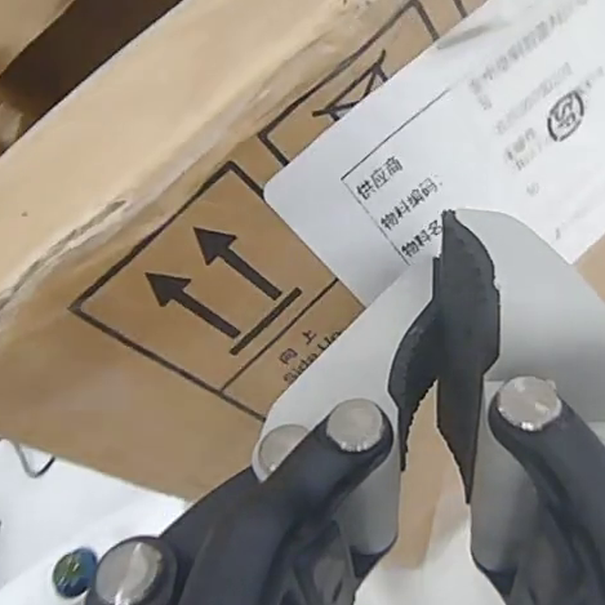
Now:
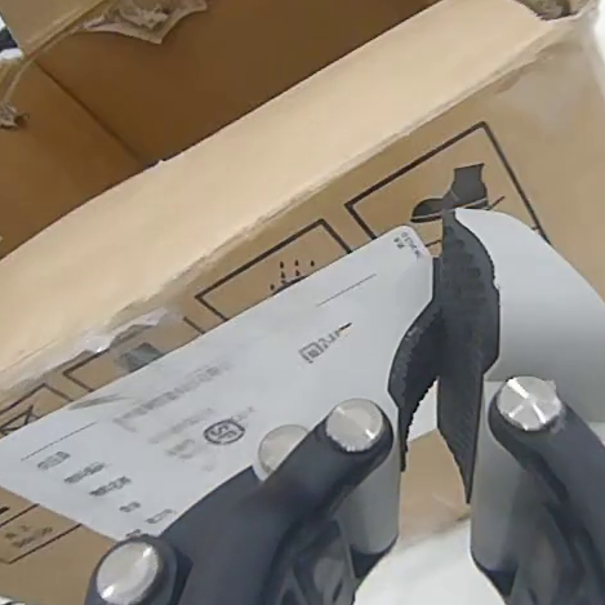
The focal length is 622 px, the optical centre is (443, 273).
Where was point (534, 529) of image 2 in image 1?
on the gripper
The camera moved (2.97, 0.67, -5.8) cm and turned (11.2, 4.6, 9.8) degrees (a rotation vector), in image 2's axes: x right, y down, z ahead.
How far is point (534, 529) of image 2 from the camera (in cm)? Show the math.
Match in image 1: it moves with the camera, so can't triangulate
Depth ≈ 8.4 cm
